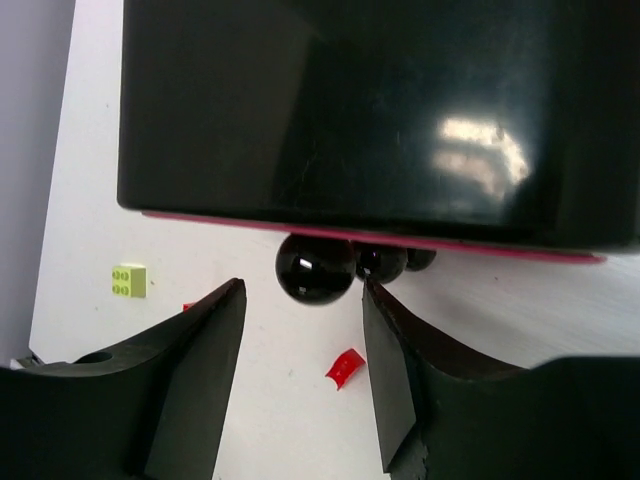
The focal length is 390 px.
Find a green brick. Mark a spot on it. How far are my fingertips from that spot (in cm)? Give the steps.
Where the fingertips would meet: at (303, 289), depth ≈ 14.9 cm
Green brick: at (127, 280), depth ≈ 43.1 cm
Forward = object depth - fingertip depth = 43.1 - 14.9 = 28.2 cm
Right of the fingertips ≈ -20.7 cm
Down from the fingertips ≈ 2.2 cm
Total distance = √(forward² + right² + down²) = √(28.2² + (-20.7)² + 2.2²) = 35.1 cm
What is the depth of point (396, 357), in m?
0.09
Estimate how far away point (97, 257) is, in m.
0.49
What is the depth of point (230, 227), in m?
0.38
